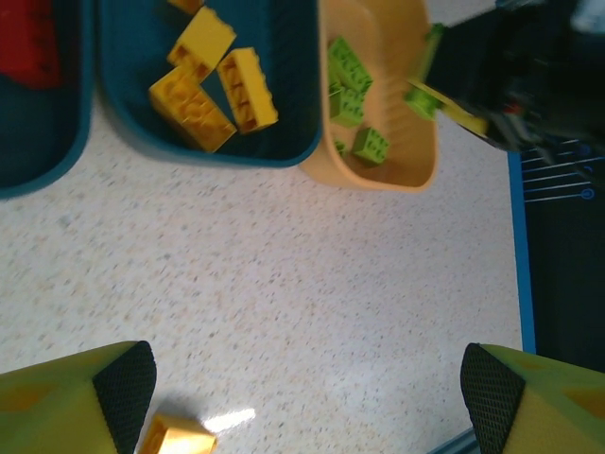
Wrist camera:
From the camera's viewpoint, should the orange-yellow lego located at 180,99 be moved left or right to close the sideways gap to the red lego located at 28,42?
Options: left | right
left

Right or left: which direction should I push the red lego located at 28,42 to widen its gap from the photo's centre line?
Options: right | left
left

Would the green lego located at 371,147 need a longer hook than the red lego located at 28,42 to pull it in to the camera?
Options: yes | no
yes

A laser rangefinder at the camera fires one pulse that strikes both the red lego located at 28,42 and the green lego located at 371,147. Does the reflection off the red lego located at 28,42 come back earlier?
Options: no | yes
yes

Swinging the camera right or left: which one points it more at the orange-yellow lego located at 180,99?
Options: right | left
left

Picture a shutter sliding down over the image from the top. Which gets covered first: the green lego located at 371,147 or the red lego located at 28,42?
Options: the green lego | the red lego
the red lego

